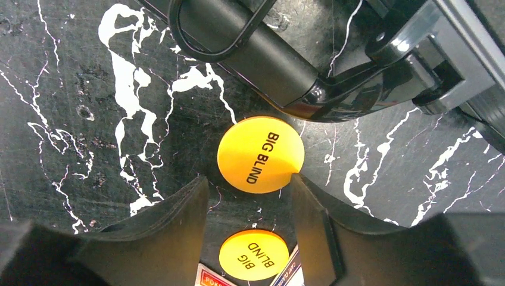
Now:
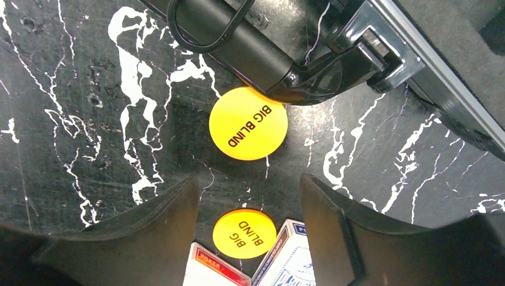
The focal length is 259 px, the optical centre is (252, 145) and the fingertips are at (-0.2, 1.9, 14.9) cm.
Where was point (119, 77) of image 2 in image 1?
[112, 86]
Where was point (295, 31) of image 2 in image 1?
[320, 33]
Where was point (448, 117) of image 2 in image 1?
[496, 134]
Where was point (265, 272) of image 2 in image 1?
out of view
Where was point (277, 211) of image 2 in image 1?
[291, 232]
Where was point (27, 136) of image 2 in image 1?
[8, 152]
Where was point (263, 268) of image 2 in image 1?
out of view
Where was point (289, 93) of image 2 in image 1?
[313, 109]
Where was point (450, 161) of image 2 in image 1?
[486, 179]
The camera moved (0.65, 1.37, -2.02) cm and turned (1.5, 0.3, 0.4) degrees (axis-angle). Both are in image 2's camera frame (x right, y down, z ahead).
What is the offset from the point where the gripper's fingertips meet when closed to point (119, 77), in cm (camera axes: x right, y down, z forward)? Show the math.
In image 1: (112, 86)
Lens distortion: small
With the camera's turn undone = (112, 86) rotated by (-1.5, -0.3, -0.4) degrees = (111, 94)
Shift in y = 94 − 77 = 17 px
Pixels from centre = 94 − 145 = -51 px
Depth = (focal length × move down − pixels from centre × move ahead) ÷ shift = (259 × 1.37 − (-51) × (-2.02)) ÷ 17 = (354.83 − 103.02) ÷ 17 = 251.81 ÷ 17 = 14.8 cm
Right of the camera = (x − centre x) × depth ÷ focal length = (119 − 252) × 14.8 ÷ 259 = -7.6 cm
Down from the camera = (y − centre y) × depth ÷ focal length = (77 − 145) × 14.8 ÷ 259 = -3.9 cm
Offset = (right, down, depth) − fingertips = (-7.6, -3.9, 14.8) − (-0.2, 1.9, 14.9) = (-7.4, -5.8, -0.1) cm
Between the fingers? no
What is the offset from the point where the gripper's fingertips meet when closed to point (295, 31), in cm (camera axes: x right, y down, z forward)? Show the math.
In image 1: (320, 33)
Lens distortion: small
With the camera's turn undone = (320, 33) rotated by (-1.5, -0.3, -0.4) degrees = (317, 41)
Shift in x = 317 − 295 = 22 px
Pixels from centre = 317 − 252 = 65 px
Depth = (focal length × move right − pixels from centre × move ahead) ÷ shift = (259 × 0.65 − 65 × (-2.02)) ÷ 22 = (168.35 − (-131.3)) ÷ 22 = 299.65 ÷ 22 = 13.6 cm
Right of the camera = (x − centre x) × depth ÷ focal length = (295 − 252) × 13.6 ÷ 259 = 2.3 cm
Down from the camera = (y − centre y) × depth ÷ focal length = (31 − 145) × 13.6 ÷ 259 = -6.0 cm
Offset = (right, down, depth) − fingertips = (2.3, -6.0, 13.6) − (-0.2, 1.9, 14.9) = (2.5, -7.9, -1.3) cm
Between the fingers? no
